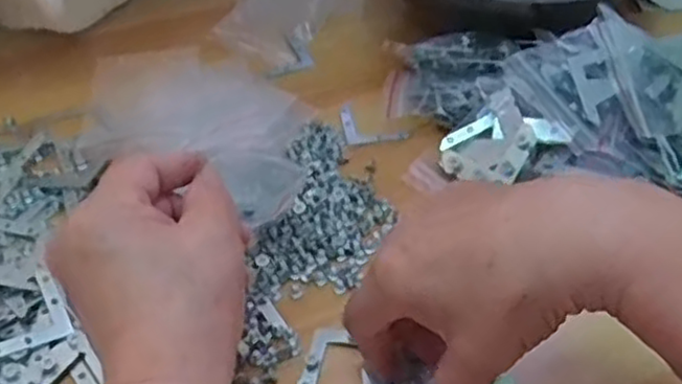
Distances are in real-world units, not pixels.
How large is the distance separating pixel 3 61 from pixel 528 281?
1.490 feet

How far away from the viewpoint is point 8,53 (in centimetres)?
56.2

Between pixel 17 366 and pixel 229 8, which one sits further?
pixel 229 8

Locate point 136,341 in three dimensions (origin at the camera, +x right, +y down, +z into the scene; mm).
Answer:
(-70, 52, 256)

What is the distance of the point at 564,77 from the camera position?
0.44 meters

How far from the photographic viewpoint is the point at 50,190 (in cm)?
44.1

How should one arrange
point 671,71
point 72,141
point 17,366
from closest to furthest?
point 17,366, point 671,71, point 72,141

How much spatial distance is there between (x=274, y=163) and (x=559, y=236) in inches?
8.84

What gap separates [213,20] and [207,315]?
13.93 inches

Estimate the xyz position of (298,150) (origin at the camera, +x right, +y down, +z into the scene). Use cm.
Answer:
(-2.6, -2.6, 45.8)

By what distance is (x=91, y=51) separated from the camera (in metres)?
0.55

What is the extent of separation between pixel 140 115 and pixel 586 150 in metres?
0.28

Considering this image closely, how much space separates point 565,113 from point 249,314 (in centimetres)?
21.7

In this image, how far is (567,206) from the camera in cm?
26.1

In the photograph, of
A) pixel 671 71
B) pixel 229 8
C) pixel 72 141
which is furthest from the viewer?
pixel 229 8

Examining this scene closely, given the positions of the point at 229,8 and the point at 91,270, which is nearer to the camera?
the point at 91,270

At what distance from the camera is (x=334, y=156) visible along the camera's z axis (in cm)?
45.8

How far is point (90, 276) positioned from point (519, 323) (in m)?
0.15

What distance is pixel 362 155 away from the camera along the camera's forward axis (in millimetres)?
460

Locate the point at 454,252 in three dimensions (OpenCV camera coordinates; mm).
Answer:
(41, 22, 268)

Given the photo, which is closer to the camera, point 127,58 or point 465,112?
point 465,112

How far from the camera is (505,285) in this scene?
25.7 centimetres

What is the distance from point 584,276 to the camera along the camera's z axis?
24.8cm
